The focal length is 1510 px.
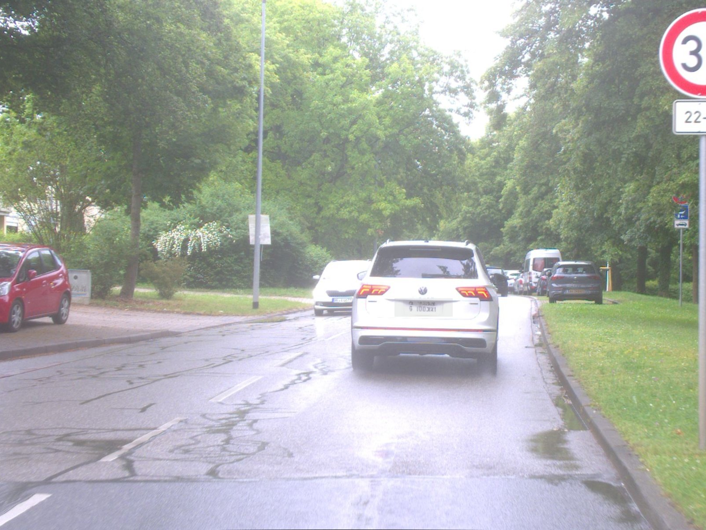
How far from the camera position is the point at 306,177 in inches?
2825

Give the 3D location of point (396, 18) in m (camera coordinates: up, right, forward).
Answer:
(12.60, 2.27, 77.82)

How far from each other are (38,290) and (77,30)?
180 inches

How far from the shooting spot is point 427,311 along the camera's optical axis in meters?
17.5

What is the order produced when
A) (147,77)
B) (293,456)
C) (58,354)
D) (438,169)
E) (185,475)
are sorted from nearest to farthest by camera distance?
1. (185,475)
2. (293,456)
3. (58,354)
4. (147,77)
5. (438,169)

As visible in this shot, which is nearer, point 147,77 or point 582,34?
point 147,77

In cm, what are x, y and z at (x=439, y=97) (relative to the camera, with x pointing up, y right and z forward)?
(775, 403, 7049)

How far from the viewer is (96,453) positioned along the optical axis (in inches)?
430

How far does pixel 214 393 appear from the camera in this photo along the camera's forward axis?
1548 cm

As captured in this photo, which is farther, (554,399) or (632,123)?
(632,123)

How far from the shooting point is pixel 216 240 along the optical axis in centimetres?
5697

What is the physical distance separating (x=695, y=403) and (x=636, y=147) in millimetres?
18500

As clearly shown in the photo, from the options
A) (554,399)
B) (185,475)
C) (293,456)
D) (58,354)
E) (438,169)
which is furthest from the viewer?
(438,169)

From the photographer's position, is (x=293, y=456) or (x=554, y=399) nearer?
(x=293, y=456)

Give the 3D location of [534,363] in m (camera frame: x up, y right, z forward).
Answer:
(-1.32, 2.45, 20.41)

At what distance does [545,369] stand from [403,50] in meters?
56.5

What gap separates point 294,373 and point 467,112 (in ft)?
174

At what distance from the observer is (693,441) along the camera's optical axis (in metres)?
10.6

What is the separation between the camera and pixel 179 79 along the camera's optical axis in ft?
96.0

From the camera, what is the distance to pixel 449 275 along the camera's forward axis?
694 inches

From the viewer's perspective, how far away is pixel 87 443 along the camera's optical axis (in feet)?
36.9

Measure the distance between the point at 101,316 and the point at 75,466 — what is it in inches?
868

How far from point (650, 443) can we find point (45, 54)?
1813cm
